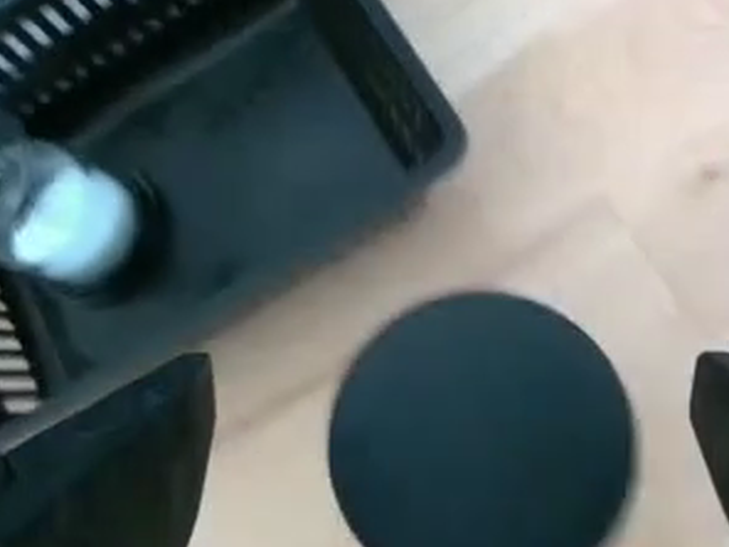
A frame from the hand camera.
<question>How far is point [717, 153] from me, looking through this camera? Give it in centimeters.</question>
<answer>Looks like 21.2 cm.</answer>
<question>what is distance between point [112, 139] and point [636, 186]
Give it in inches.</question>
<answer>6.4 in</answer>
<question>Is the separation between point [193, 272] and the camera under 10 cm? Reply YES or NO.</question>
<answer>NO</answer>
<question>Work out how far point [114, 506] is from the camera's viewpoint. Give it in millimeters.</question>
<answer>78 mm from the camera.</answer>
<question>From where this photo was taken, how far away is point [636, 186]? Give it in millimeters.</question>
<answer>Roughly 215 mm.</answer>
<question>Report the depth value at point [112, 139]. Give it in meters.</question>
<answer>Roughly 0.256 m from the viewpoint.</answer>
